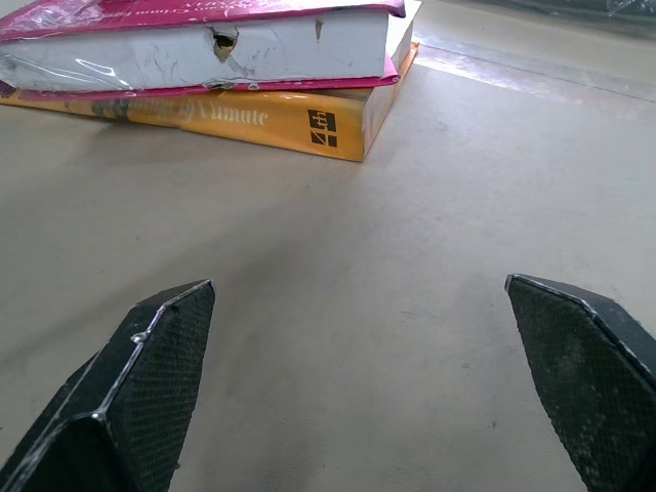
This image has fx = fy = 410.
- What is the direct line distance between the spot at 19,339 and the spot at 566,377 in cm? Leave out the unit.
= 13.8
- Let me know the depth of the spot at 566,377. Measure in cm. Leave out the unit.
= 7.6
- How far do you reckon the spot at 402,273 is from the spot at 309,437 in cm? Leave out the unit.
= 5.9
